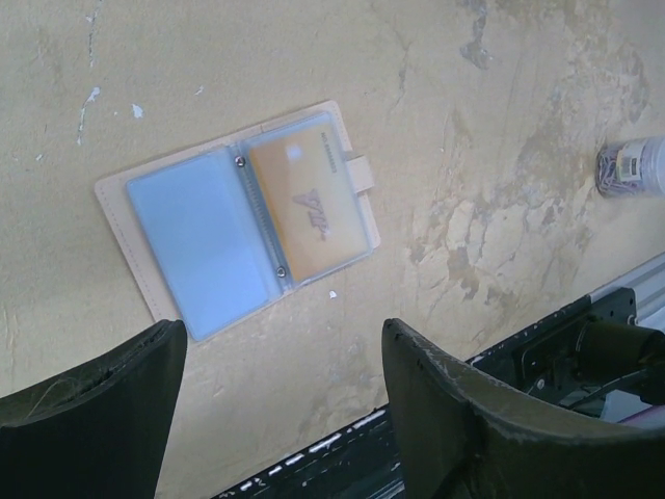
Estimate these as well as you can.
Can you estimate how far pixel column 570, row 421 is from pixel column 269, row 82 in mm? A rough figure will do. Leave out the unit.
249
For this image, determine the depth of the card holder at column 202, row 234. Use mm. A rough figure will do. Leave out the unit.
239
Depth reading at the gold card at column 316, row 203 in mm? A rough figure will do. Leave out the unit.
273
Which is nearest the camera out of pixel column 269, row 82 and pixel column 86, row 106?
pixel column 86, row 106
